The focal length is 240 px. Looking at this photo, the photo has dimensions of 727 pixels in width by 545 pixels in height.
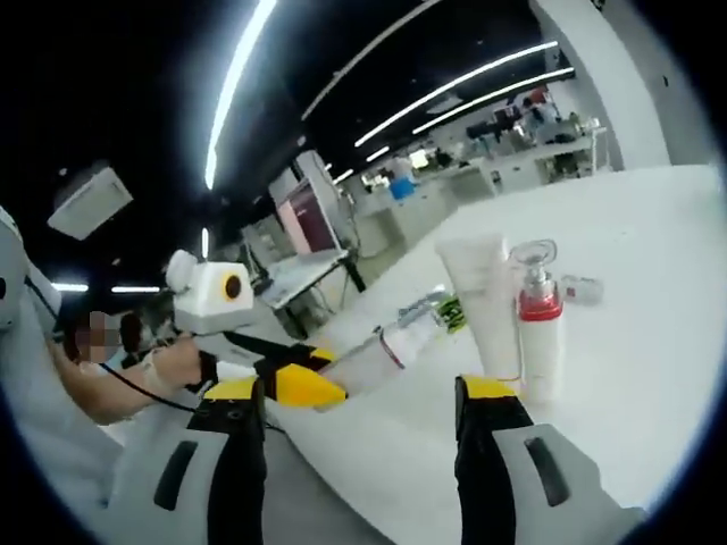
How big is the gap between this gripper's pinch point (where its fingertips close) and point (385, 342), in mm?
27

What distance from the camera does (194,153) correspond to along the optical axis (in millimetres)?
2228

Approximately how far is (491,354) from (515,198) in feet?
3.005

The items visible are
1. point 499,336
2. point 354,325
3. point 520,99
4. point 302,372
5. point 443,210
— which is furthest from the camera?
point 520,99

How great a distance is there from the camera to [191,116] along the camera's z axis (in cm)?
166.9

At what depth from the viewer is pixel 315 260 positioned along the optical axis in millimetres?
787

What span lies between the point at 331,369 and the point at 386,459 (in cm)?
15.4

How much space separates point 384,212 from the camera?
143.61 inches

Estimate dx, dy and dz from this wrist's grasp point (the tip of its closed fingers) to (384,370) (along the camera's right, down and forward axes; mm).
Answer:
(5, 10, 24)

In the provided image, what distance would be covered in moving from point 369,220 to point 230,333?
3649 mm

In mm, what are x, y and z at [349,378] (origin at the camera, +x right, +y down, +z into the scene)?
(-7, 73, 156)

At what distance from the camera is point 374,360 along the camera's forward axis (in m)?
0.154

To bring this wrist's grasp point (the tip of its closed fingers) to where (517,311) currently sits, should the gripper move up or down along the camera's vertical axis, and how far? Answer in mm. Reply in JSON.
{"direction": "up", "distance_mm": 25}

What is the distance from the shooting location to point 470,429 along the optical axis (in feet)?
0.229

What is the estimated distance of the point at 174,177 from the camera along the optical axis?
234.7 cm

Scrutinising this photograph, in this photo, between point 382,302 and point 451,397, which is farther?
point 382,302

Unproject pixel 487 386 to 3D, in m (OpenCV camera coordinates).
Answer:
(0.059, 0.052, 0.091)

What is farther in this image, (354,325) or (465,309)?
(354,325)

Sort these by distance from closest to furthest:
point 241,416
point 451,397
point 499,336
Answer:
1. point 241,416
2. point 499,336
3. point 451,397

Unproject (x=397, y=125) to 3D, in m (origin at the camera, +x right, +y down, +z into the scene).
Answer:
(0.805, -3.191, 4.435)

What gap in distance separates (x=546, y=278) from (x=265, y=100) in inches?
26.98

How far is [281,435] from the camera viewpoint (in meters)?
0.311

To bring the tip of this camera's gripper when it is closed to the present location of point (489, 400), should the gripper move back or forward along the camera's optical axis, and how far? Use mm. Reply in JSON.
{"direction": "back", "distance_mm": 48}

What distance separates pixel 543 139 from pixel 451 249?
364.1cm

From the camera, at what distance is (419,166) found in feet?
15.483

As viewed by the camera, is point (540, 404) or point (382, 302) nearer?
point (540, 404)

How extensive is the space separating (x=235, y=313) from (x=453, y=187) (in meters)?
2.270
